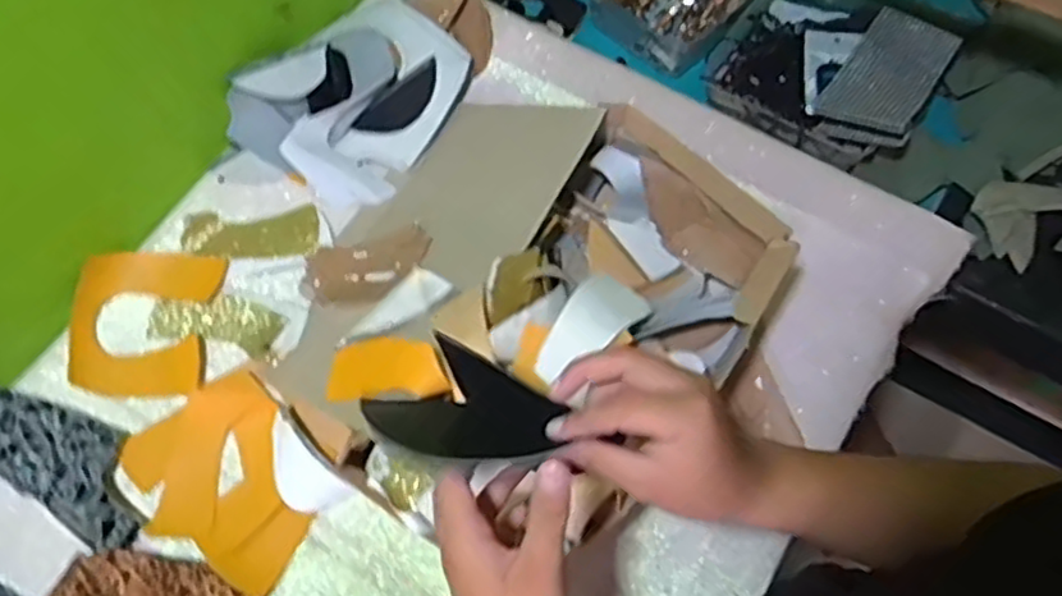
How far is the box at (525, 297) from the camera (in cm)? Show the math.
Endpoints: (669, 132), (390, 515)
Real size ≈ 37.3 cm
Apparent size = √((669 − 390)² + (515 − 132)²) = 474 px
Focal length ≈ 800 px
Depth = focal length × real size ÷ apparent size = 800 × 37.3 ÷ 474 = 63.0 cm
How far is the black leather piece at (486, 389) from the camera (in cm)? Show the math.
Endpoints: (361, 401), (569, 410)
Real size ≈ 11.2 cm
Apparent size = √((569 − 361)² + (410 − 401)²) = 208 px
Depth = focal length × real size ÷ apparent size = 800 × 11.2 ÷ 208 = 43.1 cm
